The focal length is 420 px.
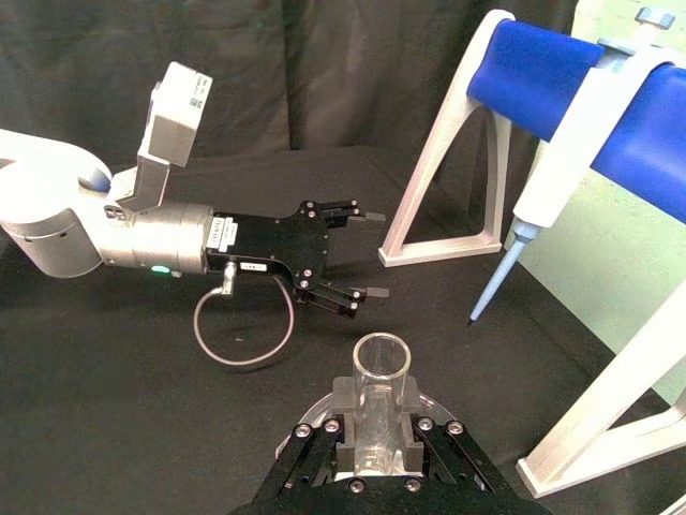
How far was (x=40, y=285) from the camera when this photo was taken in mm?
446

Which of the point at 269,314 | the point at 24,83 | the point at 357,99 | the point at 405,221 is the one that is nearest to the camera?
the point at 269,314

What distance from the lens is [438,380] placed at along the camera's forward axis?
1.274ft

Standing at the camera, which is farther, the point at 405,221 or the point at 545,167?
the point at 405,221

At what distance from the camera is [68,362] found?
1.225 feet

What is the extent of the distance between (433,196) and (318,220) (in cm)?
33.3

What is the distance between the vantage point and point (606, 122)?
257 mm

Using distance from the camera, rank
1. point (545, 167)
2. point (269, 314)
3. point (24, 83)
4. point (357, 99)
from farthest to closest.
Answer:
point (357, 99), point (24, 83), point (269, 314), point (545, 167)

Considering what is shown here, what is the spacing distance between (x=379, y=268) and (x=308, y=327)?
0.421 ft

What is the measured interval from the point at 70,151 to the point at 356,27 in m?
0.487

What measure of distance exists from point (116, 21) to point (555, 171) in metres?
0.605

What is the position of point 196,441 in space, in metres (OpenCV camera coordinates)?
(-0.112, 0.141, 0.324)

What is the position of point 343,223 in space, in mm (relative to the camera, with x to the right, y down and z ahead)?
(2, -32, 384)

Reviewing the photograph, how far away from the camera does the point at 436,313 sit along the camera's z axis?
0.455 metres

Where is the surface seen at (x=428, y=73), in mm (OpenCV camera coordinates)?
(150, -321, 728)

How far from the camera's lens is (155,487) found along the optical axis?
29.5cm

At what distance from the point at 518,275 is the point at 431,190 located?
0.208 metres

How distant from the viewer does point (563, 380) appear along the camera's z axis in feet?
1.292

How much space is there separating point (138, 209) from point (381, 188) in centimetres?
43.1

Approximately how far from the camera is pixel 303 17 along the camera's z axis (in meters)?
0.632

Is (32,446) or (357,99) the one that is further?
(357,99)

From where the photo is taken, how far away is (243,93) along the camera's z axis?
0.678 metres

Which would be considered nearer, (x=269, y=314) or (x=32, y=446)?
(x=32, y=446)
